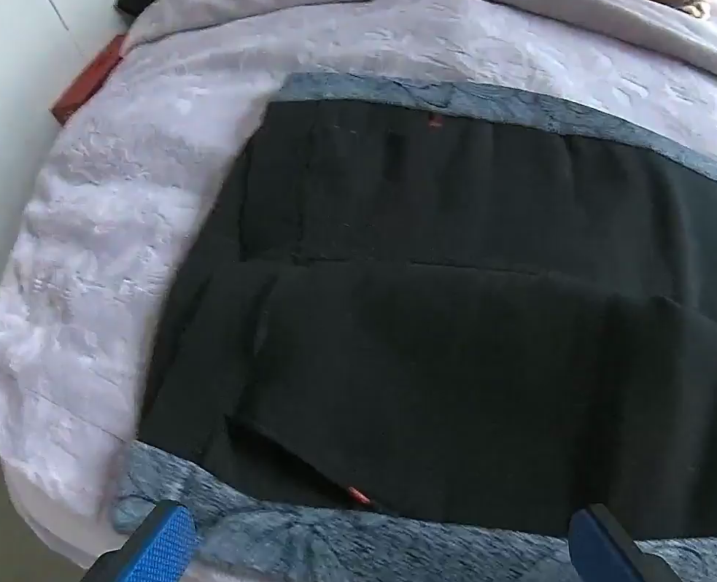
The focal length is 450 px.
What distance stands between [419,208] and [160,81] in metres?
0.33

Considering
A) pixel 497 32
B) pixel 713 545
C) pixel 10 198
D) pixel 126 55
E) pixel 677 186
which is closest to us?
pixel 713 545

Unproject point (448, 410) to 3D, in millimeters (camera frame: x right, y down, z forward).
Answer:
(44, 58, 212)

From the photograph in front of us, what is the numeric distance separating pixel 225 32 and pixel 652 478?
56.9 centimetres

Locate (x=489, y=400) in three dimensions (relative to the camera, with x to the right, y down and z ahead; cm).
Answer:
(6.4, 5.2, 20.9)

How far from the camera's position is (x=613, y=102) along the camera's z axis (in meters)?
0.34

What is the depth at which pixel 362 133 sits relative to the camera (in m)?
0.33

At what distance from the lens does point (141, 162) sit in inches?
13.97

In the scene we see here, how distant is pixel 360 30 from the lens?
412 millimetres

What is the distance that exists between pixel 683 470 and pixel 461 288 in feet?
0.50

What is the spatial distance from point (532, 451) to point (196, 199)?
0.29 meters

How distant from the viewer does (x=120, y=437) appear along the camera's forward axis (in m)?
0.24

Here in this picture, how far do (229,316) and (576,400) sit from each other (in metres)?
0.20

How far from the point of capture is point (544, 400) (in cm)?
20.1

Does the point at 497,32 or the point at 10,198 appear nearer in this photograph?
the point at 497,32

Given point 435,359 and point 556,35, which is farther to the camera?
point 556,35

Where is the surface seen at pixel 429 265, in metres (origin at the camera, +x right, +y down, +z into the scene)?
(0.040, -0.015, 0.253)

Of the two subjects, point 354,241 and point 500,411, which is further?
point 354,241

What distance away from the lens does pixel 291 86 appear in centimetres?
35.8

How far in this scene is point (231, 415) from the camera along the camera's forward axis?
0.23m

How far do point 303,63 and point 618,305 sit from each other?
1.139 feet

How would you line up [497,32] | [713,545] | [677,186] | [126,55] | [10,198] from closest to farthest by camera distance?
[713,545] → [677,186] → [497,32] → [126,55] → [10,198]

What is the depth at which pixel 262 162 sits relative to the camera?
321 millimetres
